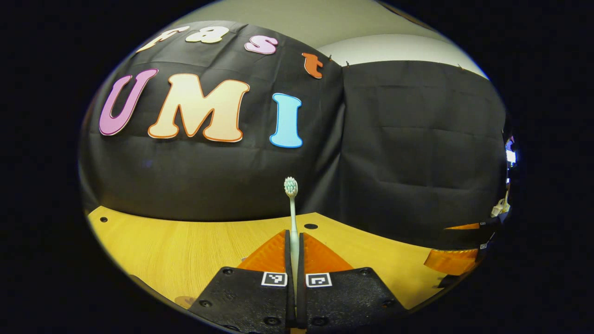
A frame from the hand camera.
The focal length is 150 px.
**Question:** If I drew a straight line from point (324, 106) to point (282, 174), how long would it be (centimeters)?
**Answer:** ~47.7 centimeters

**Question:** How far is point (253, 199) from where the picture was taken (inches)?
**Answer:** Estimated at 21.6 inches.

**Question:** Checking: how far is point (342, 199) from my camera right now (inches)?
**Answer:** Roughly 31.6 inches from the viewpoint.

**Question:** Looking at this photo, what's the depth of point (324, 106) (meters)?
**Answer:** The depth is 0.728 meters.

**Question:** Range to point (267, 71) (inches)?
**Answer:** Estimated at 21.6 inches.

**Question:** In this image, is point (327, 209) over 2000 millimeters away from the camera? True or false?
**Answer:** false

